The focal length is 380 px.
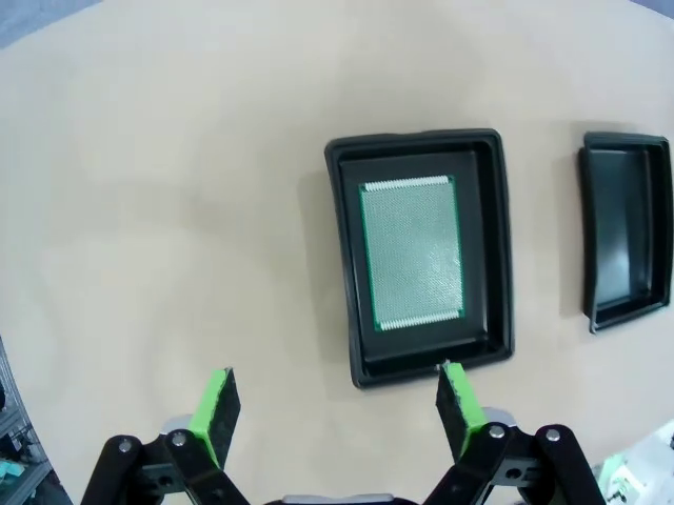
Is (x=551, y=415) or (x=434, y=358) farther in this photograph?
(x=551, y=415)

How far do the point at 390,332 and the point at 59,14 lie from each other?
0.449 m

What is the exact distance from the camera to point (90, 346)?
0.966ft

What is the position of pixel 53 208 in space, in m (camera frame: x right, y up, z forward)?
(-0.258, 0.044, 0.273)

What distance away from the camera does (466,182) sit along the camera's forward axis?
300 mm

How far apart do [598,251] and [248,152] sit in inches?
13.53

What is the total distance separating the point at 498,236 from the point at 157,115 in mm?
296

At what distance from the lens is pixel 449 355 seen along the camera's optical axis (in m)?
0.306

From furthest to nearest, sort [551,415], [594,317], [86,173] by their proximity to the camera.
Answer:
[551,415] > [594,317] > [86,173]

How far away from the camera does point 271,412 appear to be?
12.45 inches

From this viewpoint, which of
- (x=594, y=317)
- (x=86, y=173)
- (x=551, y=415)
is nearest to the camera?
(x=86, y=173)

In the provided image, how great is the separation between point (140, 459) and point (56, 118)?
1.055ft

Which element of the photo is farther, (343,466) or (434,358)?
(343,466)

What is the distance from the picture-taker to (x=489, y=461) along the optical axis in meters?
0.084

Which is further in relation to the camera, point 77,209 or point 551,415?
point 551,415

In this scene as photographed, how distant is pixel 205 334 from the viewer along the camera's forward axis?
301 millimetres

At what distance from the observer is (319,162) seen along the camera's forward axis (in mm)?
289

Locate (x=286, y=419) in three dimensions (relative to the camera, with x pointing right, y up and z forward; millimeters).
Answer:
(-46, -145, 318)

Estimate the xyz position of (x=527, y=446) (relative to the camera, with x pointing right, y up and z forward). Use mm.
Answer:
(53, -53, 88)

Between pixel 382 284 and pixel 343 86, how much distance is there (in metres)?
0.163

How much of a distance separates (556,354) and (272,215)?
0.307m

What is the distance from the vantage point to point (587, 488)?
0.069 metres

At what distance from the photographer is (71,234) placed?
0.279 meters
